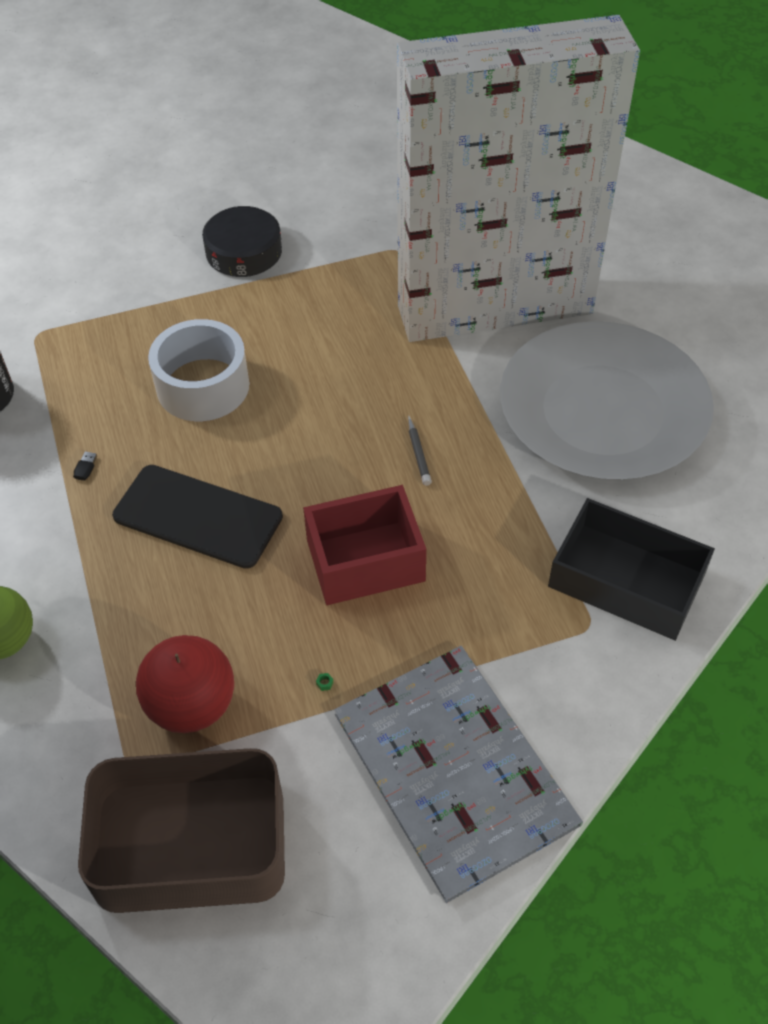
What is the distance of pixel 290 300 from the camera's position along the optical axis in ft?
4.121

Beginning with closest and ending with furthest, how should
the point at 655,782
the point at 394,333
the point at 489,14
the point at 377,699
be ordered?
1. the point at 377,699
2. the point at 394,333
3. the point at 655,782
4. the point at 489,14

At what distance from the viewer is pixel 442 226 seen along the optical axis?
43.37 inches

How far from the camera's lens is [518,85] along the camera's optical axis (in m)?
0.996

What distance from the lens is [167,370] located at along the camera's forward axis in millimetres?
1182

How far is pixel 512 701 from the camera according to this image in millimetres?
969

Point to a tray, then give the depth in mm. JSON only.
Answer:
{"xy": [630, 568], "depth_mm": 1042}

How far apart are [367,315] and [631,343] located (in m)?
0.276

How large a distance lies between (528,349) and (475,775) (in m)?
0.459

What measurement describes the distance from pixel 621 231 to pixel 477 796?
0.701 meters

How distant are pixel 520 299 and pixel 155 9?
0.767m

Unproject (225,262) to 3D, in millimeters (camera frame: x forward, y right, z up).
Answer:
(1261, -171, 269)

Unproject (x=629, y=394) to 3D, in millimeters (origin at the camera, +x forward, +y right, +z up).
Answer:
(1165, 244, 117)

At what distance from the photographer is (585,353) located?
1.192 m

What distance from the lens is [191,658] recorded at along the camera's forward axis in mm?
915

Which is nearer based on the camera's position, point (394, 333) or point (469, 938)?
point (469, 938)

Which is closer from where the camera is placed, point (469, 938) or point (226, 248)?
point (469, 938)

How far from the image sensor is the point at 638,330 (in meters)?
1.192
